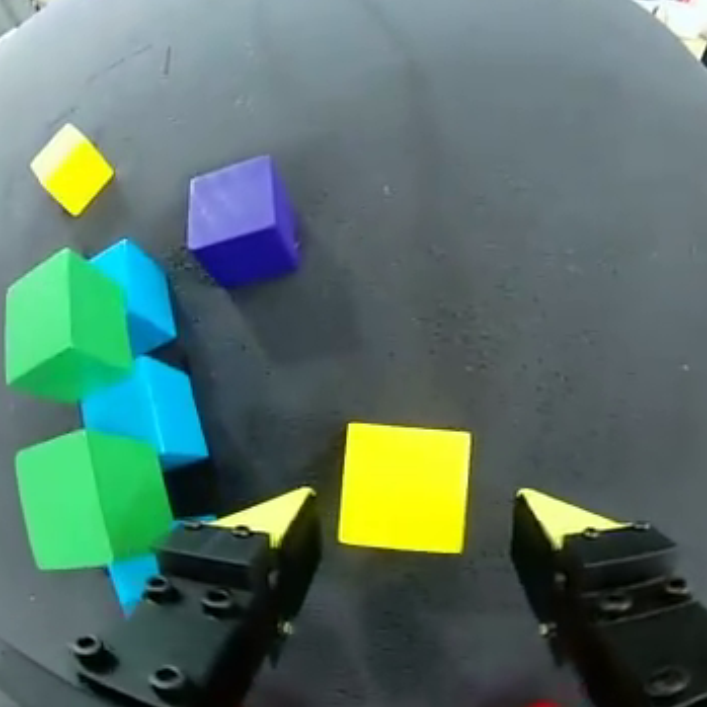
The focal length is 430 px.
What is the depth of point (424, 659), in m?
0.109
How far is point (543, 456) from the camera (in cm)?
12.9
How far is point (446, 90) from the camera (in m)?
0.178
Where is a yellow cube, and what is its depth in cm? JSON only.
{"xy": [406, 473], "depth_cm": 10.0}
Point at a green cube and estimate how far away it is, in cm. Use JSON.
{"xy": [63, 325], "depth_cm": 7.9}
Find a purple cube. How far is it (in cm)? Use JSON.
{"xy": [244, 244], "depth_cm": 12.3}
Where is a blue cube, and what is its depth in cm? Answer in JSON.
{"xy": [148, 317], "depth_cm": 12.2}
